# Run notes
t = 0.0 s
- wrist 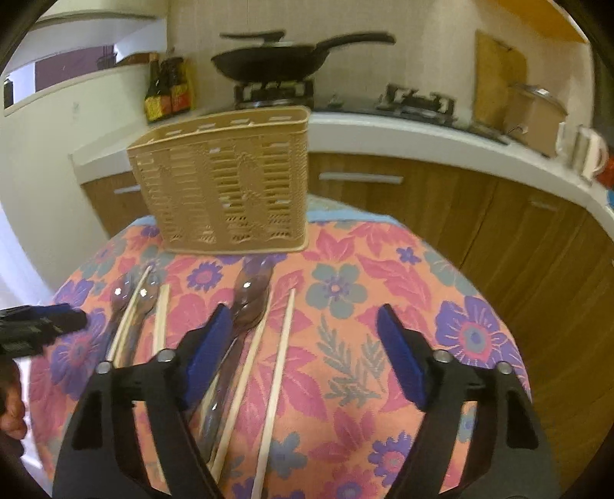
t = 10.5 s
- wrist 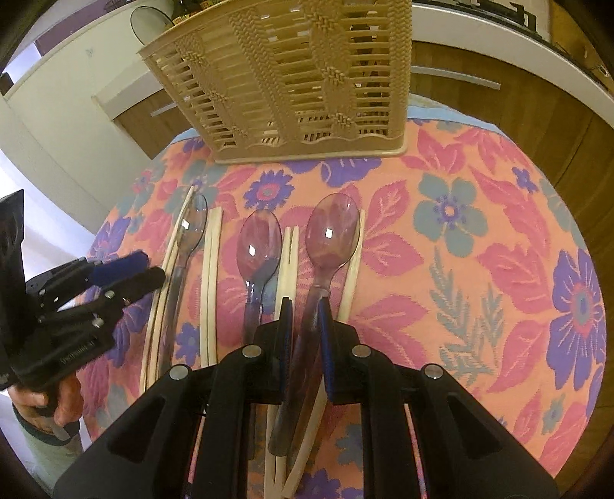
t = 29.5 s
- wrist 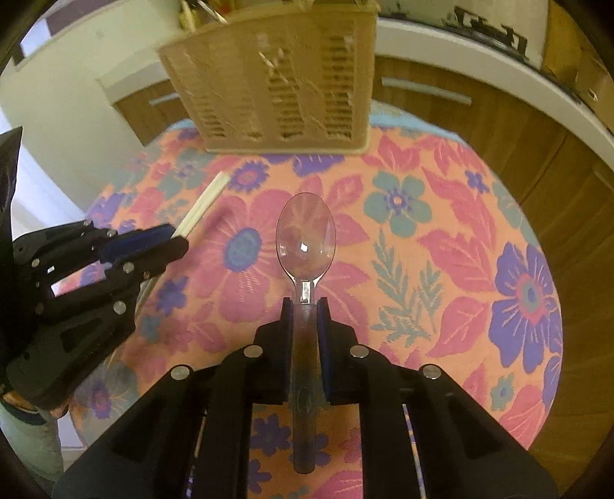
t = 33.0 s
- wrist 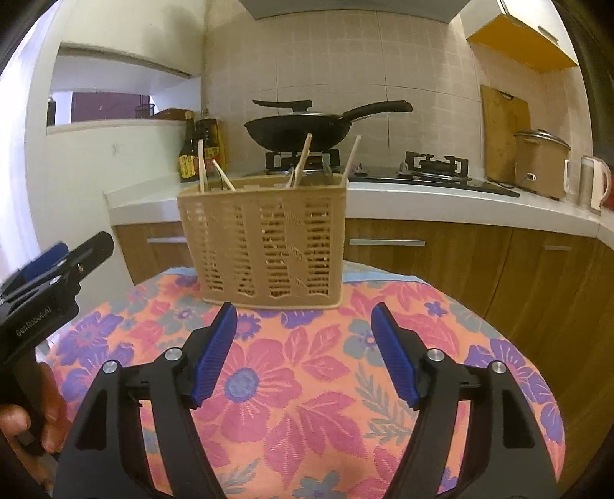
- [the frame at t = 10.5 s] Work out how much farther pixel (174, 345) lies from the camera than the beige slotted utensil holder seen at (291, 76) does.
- approximately 26mm
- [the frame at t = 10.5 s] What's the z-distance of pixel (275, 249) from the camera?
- approximately 150mm
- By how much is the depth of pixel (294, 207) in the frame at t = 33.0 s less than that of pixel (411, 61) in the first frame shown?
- 400mm
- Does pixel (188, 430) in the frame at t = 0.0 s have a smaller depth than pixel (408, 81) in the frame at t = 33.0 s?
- yep
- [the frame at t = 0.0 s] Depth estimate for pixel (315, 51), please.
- approximately 398mm
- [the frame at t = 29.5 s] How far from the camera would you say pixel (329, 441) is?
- approximately 115mm
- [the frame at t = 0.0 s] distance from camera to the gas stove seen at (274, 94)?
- approximately 517mm
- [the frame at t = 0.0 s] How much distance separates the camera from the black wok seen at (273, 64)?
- approximately 413mm
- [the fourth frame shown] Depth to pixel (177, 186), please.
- approximately 660mm
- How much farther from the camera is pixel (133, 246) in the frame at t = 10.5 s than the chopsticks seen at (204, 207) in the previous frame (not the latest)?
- 46mm
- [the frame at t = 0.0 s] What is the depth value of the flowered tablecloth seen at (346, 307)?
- approximately 211mm
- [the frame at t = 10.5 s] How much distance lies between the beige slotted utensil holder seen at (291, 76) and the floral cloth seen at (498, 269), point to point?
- approximately 185mm
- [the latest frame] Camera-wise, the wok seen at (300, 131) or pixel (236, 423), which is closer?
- pixel (236, 423)
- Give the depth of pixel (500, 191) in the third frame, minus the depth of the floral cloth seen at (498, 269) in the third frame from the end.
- 62mm
